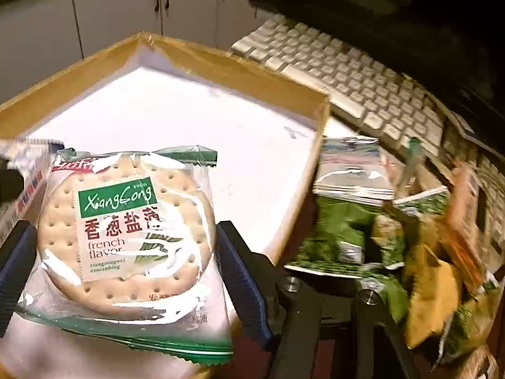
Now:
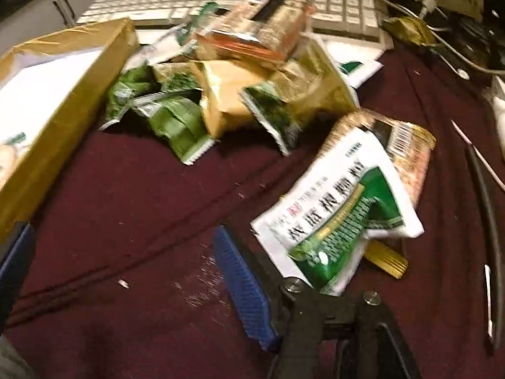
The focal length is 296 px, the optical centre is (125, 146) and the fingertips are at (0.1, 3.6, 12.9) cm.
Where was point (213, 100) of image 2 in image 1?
[431, 315]
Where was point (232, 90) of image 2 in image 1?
[445, 308]
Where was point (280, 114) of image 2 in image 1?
[456, 342]
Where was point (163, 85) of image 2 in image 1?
[383, 251]
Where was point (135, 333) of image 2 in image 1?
out of view
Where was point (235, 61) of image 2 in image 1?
[453, 267]
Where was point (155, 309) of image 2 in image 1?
out of view
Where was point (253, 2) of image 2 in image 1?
[467, 182]
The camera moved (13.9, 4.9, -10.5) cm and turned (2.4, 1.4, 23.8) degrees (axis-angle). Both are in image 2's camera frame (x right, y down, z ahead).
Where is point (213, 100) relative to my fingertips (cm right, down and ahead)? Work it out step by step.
Match in image 1: (431, 315)
Lens distortion: too large to triangulate
Estimated depth ≈ 18.0 cm
Right of the camera ≈ 5.6 cm
Down from the camera ≈ -2.9 cm
Offset = (right, down, depth) - fingertips = (5.6, -2.9, 18.0) - (0.1, 3.6, 12.9) = (5.5, -6.5, 5.1) cm
Between the fingers? no
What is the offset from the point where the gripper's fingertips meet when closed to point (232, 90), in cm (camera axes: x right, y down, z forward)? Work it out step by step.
Match in image 1: (445, 308)
Lens distortion: too large to triangulate
Estimated depth ≈ 17.7 cm
Right of the camera ≈ 6.8 cm
Down from the camera ≈ -3.6 cm
Offset = (right, down, depth) - fingertips = (6.8, -3.6, 17.7) - (0.1, 3.6, 12.9) = (6.7, -7.2, 4.8) cm
Between the fingers? no
